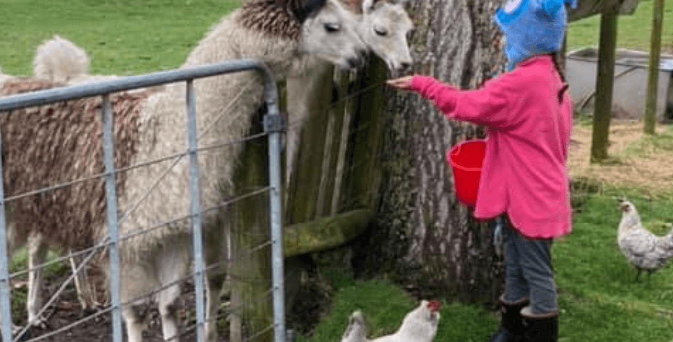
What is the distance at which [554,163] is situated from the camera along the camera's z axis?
14.5 feet

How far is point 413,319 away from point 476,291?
95 centimetres

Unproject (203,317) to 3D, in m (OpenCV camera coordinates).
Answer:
(-0.54, 0.60, 4.36)

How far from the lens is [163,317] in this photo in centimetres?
495

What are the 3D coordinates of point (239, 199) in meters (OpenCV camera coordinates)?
(-0.41, 0.12, 4.56)

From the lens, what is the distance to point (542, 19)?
4308 millimetres

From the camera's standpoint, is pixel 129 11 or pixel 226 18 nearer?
pixel 226 18

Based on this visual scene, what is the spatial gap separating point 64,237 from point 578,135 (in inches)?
278

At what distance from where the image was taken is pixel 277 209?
4586 mm

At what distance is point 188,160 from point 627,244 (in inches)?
113

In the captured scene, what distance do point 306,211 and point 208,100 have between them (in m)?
0.77

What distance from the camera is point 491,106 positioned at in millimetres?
4309

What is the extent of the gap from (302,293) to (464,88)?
4.23ft

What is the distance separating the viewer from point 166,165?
4.72 metres

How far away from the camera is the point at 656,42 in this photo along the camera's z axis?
1028 cm

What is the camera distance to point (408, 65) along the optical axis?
15.7 ft

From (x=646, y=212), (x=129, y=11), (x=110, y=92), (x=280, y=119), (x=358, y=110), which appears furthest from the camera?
(x=129, y=11)

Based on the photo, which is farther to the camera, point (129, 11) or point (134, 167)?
point (129, 11)

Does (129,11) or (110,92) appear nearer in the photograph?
(110,92)

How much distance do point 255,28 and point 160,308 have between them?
1.36 metres

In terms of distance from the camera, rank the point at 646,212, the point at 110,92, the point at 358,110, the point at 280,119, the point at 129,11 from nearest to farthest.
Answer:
the point at 110,92, the point at 280,119, the point at 358,110, the point at 646,212, the point at 129,11

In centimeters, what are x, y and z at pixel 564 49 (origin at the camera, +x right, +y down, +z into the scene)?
(131, -70, 624)

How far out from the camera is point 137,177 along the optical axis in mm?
4776
